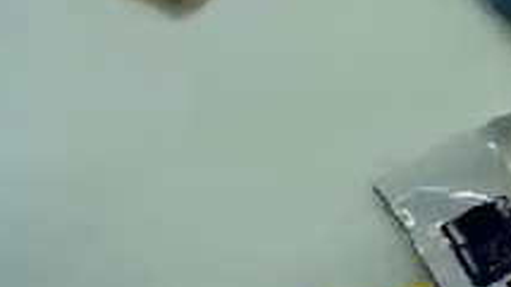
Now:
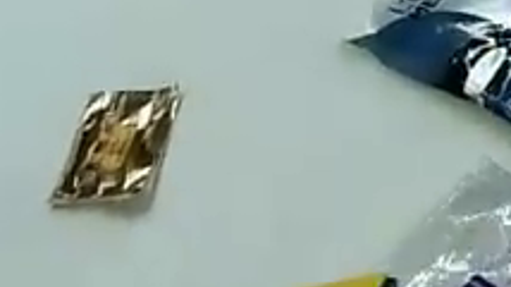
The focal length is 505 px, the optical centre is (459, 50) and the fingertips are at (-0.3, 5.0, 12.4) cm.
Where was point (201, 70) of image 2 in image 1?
out of view
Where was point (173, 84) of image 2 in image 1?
out of view
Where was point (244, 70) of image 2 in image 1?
out of view
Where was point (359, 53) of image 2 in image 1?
out of view
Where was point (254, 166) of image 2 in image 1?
[320, 18]
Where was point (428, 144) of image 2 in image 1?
[494, 71]
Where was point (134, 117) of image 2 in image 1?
out of view
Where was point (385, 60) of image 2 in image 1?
out of view
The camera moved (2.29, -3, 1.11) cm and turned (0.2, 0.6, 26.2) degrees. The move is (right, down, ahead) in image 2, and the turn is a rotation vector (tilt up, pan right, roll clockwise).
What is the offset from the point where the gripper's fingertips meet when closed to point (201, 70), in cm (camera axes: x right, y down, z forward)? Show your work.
Same point in image 1: out of view, so can't triangulate
Estimated depth ≈ 21.0 cm
Right of the camera ≈ -11.8 cm
Down from the camera ≈ 0.9 cm
Offset = (right, down, depth) - fingertips = (-11.8, 0.9, 21.0) - (-0.3, 5.0, 12.4) = (-11.5, -4.1, 8.6) cm
Between the fingers? no
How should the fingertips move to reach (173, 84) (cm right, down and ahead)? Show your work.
Same point in image 1: out of view, so can't triangulate
Estimated depth ≈ 20.6 cm
Right of the camera ≈ -13.2 cm
Down from the camera ≈ 1.6 cm
Offset = (right, down, depth) - fingertips = (-13.2, 1.6, 20.6) - (-0.3, 5.0, 12.4) = (-12.9, -3.4, 8.2) cm
Between the fingers? no
